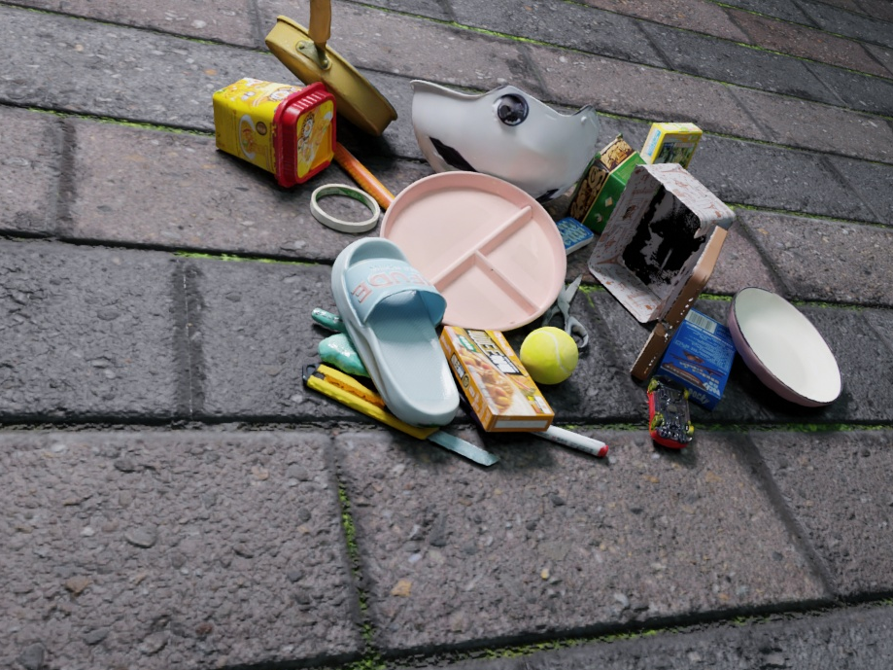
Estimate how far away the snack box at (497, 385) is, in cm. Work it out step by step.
Edge pixels: (459, 327), (526, 431)
Real size parallel to the image plane ≈ 13.4 cm
Size in the image = √((526 − 459)² + (431 − 327)²) = 124 px
Focal length ≈ 890 px
Distance = focal length × real size ÷ size in the image = 890 × 13.4 ÷ 124 = 96.2 cm
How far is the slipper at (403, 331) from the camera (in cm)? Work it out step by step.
Edge pixels: (354, 241), (451, 421)
Real size parallel to the image plane ≈ 21.3 cm
Size in the image = √((451 − 354)² + (421 − 241)²) = 204 px
Distance = focal length × real size ÷ size in the image = 890 × 21.3 ÷ 204 = 92.9 cm
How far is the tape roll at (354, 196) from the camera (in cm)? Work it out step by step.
Edge pixels: (310, 198), (379, 218)
Real size parallel to the image plane ≈ 9.1 cm
Size in the image = √((379 − 310)² + (218 − 198)²) = 72 px
Distance = focal length × real size ÷ size in the image = 890 × 9.1 ÷ 72 = 112.5 cm
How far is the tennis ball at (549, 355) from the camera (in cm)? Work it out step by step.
Edge pixels: (519, 355), (579, 355)
Real size parallel to the image plane ≈ 6.8 cm
Size in the image = 579 − 519 = 60 px
Distance = focal length × real size ÷ size in the image = 890 × 6.8 ÷ 60 = 100.9 cm
